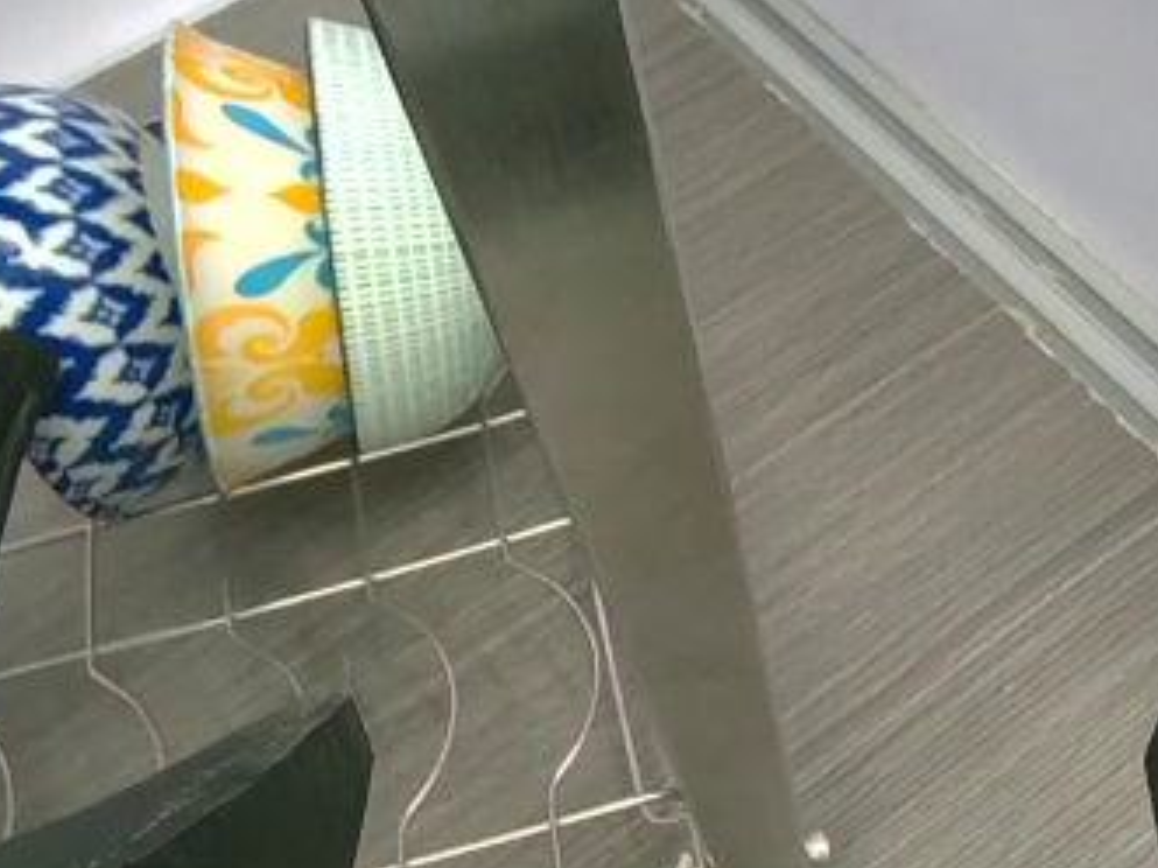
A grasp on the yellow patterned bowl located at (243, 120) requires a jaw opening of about 1.3 inches.
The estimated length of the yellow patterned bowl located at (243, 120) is 4.0 inches.
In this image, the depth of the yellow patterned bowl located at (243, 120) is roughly 12.5 inches.
